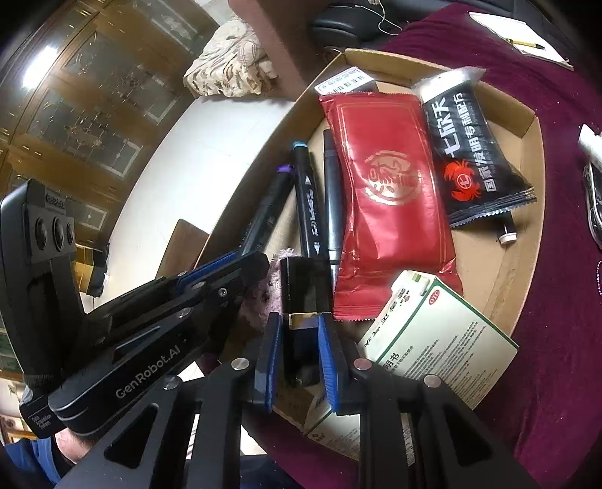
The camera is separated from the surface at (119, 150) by 1.9 metres.
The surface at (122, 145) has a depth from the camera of 1.9 metres.
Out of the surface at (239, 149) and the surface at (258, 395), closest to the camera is the surface at (258, 395).
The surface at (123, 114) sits 1.7 metres from the camera.
